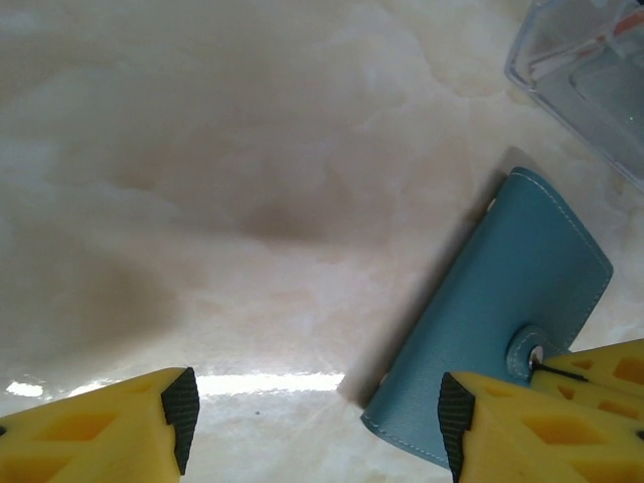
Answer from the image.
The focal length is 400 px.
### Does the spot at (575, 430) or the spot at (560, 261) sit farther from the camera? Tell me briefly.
Probably the spot at (560, 261).

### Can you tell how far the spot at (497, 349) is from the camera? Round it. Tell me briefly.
Close to 15 cm.

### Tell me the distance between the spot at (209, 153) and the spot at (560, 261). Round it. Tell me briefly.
Estimated: 13 cm.

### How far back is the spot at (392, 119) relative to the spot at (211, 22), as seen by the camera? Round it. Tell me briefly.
by 3 cm

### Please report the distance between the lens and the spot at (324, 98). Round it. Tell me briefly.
About 11 cm.

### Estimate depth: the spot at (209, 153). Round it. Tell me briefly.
Somewhere near 10 cm.

